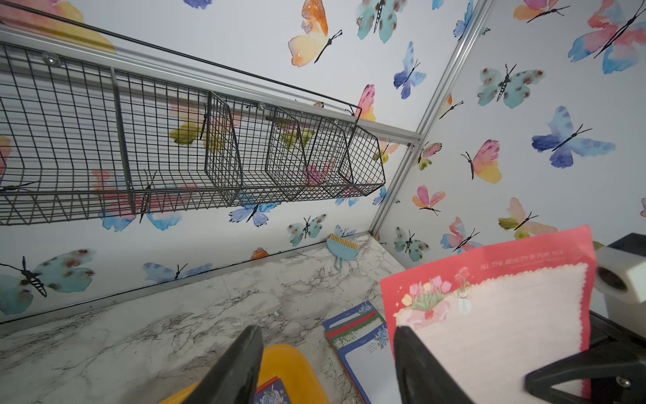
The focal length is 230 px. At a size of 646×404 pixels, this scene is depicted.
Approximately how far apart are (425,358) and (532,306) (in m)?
0.17

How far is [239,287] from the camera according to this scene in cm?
54.4

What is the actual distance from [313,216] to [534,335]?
560mm

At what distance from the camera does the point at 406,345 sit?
0.08 metres

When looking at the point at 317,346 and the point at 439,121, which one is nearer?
the point at 317,346

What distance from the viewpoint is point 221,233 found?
19.94 inches

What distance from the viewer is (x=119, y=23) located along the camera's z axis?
26.6 centimetres

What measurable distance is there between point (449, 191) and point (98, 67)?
857 mm

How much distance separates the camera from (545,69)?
0.57 meters

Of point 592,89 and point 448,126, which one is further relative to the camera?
point 448,126

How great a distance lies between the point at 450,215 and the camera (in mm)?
776

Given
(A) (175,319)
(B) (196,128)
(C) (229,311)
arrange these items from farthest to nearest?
(C) (229,311) → (A) (175,319) → (B) (196,128)

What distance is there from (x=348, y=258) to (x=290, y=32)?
59.8 centimetres

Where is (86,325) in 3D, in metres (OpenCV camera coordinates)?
(-0.409, 0.190, 0.386)

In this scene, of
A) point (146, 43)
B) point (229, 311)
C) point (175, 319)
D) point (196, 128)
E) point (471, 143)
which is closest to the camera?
point (146, 43)

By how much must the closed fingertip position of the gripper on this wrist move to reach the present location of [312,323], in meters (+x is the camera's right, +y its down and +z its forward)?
(-0.033, 0.209, 0.441)

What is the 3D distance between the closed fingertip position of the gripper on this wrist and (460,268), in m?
0.12

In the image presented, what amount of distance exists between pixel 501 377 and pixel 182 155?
1.524 feet

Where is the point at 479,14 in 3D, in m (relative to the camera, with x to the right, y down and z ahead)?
(0.431, -0.502, 0.634)

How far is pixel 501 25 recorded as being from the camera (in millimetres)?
622

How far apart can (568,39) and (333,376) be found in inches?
35.27

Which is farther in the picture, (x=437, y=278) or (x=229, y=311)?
(x=229, y=311)

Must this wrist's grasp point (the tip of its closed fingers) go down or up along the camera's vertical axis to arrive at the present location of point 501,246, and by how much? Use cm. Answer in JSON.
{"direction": "up", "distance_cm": 2.2}

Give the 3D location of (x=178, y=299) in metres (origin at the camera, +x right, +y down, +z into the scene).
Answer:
(-0.309, 0.183, 0.471)

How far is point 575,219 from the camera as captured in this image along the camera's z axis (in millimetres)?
557

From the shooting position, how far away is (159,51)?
11.52 inches

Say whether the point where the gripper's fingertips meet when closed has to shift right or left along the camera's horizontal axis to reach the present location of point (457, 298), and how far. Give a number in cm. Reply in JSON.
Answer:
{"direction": "right", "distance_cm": 9.8}
